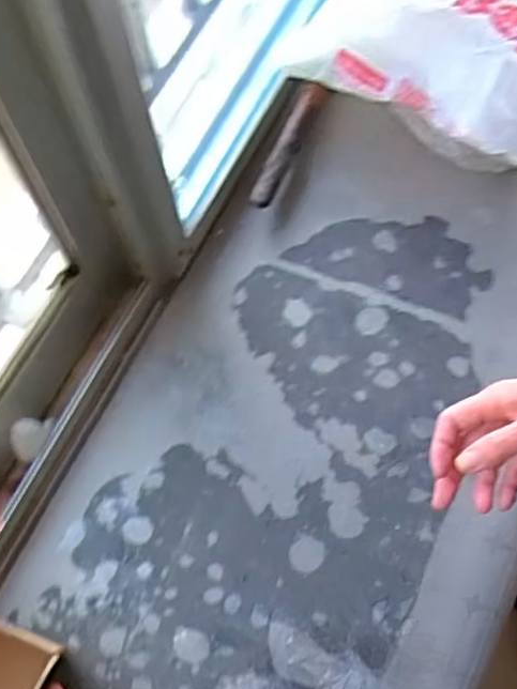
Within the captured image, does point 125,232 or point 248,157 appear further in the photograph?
point 248,157

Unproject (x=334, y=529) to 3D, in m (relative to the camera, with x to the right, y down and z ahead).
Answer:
(0.069, 0.168, 0.598)

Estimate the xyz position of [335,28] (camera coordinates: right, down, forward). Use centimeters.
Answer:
(8.1, -30.2, 76.9)

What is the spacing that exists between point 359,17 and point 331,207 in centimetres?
17.2

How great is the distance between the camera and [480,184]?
79.6 cm

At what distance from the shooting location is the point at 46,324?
67.0 cm

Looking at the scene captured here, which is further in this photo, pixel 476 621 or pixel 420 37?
pixel 420 37

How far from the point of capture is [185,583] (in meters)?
0.58

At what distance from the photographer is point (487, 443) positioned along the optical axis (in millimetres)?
440

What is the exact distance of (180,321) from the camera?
0.73m

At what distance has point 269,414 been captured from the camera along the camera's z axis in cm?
66.6

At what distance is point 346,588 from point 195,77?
0.72m

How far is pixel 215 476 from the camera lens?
2.097 ft

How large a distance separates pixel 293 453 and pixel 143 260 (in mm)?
246

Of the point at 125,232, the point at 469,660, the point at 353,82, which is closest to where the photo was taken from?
the point at 469,660

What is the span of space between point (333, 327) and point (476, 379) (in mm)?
152

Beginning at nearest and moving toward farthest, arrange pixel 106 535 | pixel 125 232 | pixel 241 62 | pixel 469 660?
pixel 469 660 < pixel 106 535 < pixel 125 232 < pixel 241 62

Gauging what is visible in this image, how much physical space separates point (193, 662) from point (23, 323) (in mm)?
437

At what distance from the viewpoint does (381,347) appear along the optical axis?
69.5cm

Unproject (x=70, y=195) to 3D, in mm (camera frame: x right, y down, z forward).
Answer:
(-156, -116, 630)

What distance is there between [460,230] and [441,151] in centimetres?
10.4

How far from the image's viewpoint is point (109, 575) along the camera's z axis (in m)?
0.60
